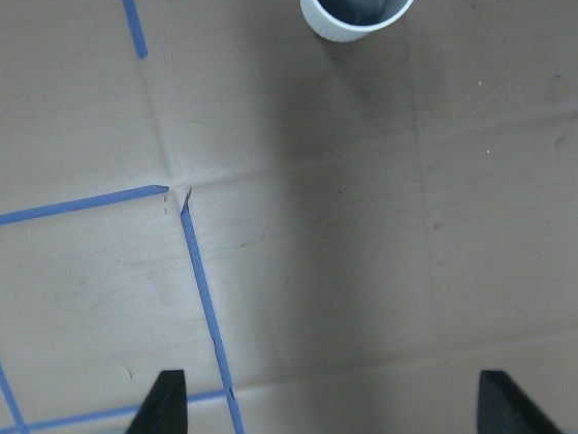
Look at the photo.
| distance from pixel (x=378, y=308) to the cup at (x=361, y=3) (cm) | 29.6 |
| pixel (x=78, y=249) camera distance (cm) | 47.7 |
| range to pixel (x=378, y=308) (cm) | 50.3 |
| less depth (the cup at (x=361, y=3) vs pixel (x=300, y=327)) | cup at (x=361, y=3) |
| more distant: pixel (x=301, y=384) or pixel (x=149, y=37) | pixel (x=301, y=384) |
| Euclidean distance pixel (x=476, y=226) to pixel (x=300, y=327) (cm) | 20.7 |
